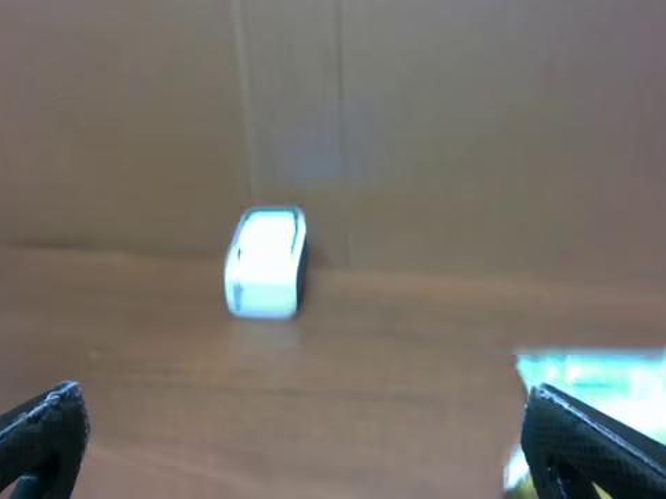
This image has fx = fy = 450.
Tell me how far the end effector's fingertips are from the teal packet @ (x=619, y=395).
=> Around 35.6 centimeters
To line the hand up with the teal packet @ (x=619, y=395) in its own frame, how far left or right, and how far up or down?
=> Right 24.2 centimeters / down 17.4 centimeters
